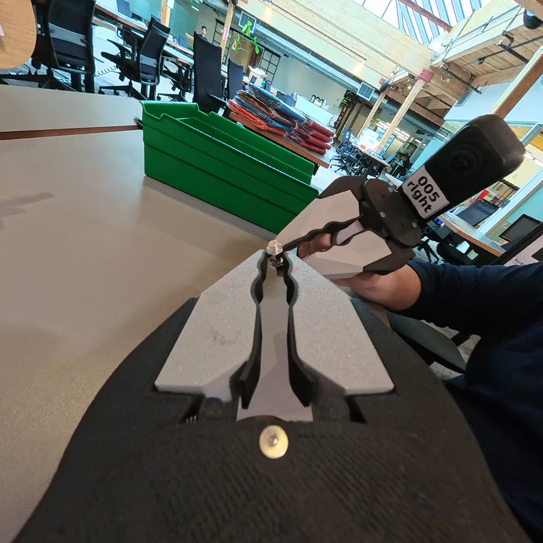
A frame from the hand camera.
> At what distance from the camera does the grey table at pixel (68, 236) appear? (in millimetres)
241 mm
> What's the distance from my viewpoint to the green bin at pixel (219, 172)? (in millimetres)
375 mm
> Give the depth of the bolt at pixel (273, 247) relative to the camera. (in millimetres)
139 mm
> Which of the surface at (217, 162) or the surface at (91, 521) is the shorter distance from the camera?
The surface at (91, 521)
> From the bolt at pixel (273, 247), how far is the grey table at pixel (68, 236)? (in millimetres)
227 mm
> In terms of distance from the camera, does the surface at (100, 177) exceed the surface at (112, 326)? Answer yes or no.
Yes
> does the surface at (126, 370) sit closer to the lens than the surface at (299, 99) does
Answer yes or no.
Yes
